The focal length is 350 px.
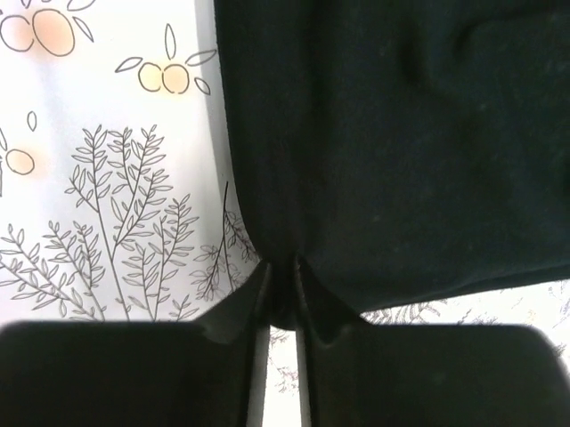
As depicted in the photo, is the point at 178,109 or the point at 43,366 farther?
the point at 178,109

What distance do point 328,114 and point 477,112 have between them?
58 mm

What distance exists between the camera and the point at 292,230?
0.463ft

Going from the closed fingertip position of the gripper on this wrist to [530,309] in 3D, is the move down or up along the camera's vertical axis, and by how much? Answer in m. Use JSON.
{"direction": "down", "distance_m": 0.037}

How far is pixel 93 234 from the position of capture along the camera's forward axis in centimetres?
12.9

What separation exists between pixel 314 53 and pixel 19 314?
147 millimetres

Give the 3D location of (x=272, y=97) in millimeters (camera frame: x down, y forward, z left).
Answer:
(-42, 123, 4)

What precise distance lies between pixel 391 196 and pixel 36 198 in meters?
0.132

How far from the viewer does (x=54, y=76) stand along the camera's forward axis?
0.109m

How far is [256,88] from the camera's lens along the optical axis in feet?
0.396

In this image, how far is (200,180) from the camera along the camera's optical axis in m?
0.132

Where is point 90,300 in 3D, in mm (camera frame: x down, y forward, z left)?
(33, 138, 78)

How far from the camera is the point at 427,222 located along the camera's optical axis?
0.151 meters

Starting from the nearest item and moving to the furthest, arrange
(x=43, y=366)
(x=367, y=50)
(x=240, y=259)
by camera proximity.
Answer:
(x=43, y=366)
(x=367, y=50)
(x=240, y=259)

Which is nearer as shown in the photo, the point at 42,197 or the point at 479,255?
the point at 42,197

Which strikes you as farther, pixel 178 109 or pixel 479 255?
pixel 479 255

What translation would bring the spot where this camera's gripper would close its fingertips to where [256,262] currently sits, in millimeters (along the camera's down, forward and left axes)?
(0, 2, 11)

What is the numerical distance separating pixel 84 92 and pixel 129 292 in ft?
0.252

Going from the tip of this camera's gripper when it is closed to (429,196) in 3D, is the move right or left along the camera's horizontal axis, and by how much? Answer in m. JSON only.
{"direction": "right", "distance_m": 0.062}

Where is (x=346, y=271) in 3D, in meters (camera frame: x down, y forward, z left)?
(0.024, 0.153, -0.026)

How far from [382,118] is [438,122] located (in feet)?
0.075

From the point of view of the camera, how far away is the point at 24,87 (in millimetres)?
108

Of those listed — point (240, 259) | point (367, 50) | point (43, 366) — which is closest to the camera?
point (43, 366)

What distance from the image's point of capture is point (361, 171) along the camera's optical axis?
0.136 m

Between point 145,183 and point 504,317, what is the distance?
211mm

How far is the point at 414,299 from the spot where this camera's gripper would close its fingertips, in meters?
0.070

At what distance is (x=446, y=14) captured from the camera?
0.390 ft
